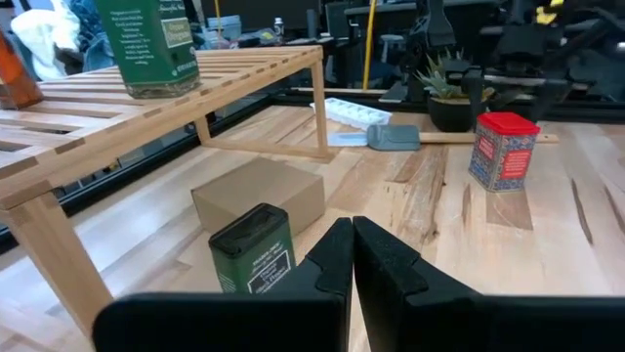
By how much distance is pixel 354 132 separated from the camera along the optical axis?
61.8 centimetres

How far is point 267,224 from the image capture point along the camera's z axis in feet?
0.803

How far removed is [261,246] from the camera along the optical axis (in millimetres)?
238

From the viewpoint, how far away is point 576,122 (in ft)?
1.891

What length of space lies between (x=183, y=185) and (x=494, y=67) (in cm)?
48.9

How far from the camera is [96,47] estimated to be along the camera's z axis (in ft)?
3.946

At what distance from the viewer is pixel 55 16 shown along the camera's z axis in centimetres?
125.8

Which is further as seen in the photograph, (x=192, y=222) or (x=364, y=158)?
(x=364, y=158)

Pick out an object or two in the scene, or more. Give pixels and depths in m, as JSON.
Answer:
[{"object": "dark jar", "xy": [252, 248], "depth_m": 0.231}]

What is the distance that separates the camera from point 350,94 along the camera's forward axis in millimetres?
824

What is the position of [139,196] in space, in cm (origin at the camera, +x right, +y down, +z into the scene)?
(-26.9, 2.4, 47.9)

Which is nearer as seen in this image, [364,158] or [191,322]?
[191,322]

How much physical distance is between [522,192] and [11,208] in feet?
1.566

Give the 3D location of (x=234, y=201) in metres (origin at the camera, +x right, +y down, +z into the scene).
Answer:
(-0.085, 0.023, 0.335)

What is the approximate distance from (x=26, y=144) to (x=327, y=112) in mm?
590

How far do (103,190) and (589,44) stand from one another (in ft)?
2.698

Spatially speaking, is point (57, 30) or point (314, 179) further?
point (57, 30)

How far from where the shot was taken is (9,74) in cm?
24.3
